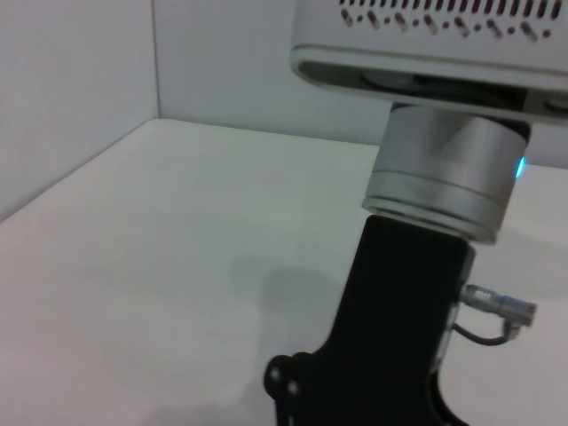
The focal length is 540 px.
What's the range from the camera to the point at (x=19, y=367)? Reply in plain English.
34.6 centimetres, roughly.
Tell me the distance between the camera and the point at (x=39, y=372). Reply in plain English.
I'd say 34.3 centimetres.
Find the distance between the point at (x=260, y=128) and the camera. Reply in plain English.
It's roughly 77.5 centimetres from the lens.
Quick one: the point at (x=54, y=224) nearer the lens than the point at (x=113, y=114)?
yes
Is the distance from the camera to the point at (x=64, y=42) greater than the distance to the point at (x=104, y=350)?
yes
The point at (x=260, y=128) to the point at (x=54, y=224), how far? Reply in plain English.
I'd say 35.3 centimetres.
